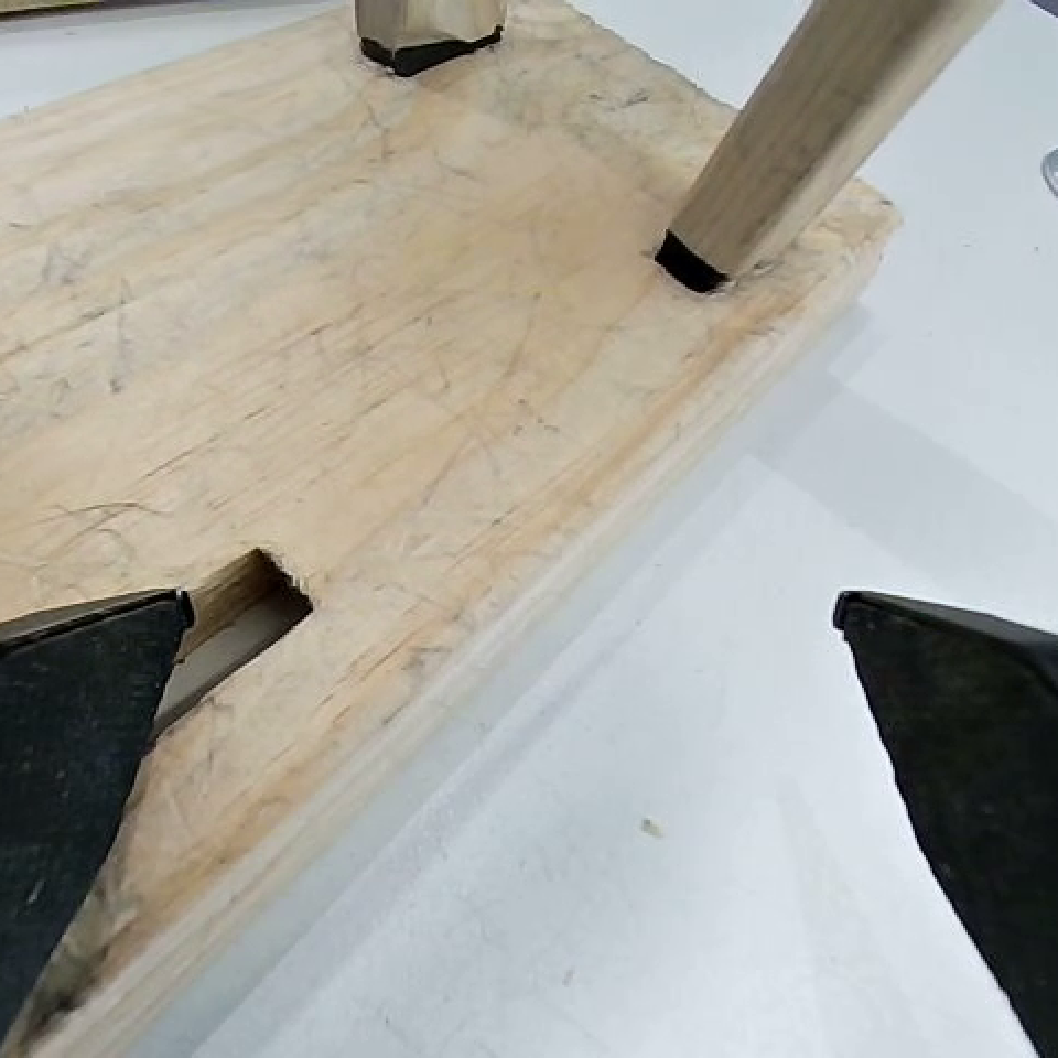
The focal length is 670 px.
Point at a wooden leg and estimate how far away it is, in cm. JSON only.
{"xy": [858, 65], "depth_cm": 11.6}
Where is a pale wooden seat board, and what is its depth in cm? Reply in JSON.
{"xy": [309, 307], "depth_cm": 13.7}
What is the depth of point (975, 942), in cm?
7.0
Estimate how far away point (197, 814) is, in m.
0.092
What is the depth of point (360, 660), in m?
0.105
